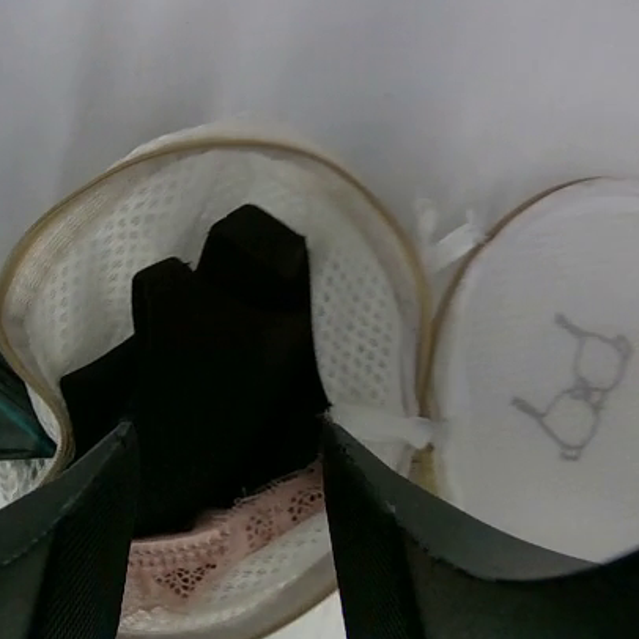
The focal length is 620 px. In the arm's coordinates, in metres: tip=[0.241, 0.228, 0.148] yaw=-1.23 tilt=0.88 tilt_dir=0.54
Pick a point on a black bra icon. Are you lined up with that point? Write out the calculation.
Black bra icon: pixel (578, 398)
Where the gripper would land if lowered vertically: (262, 416)
Offset right in the picture ≈ 0.119 m
Offset up in the picture ≈ -0.002 m
Picture right, in the arm's axes = (cos(yaw), sin(yaw)) = (cos(-1.23), sin(-1.23)) = (0.334, -0.942)
Picture up, in the arm's axes = (-sin(yaw), cos(yaw)) = (0.942, 0.334)
Move = offset right * picture right + offset up * picture up = 0.119 * (0.334, -0.942) + (-0.002) * (0.942, 0.334) = (0.038, -0.113) m
New position = tip + move = (0.241, 0.228) + (0.038, -0.113) = (0.279, 0.115) m
Distance to move = sqrt(0.038^2 + (-0.113)^2) = 0.119 m
Lined up (within 0.02 m)? 0.119 >= 0.02, so no
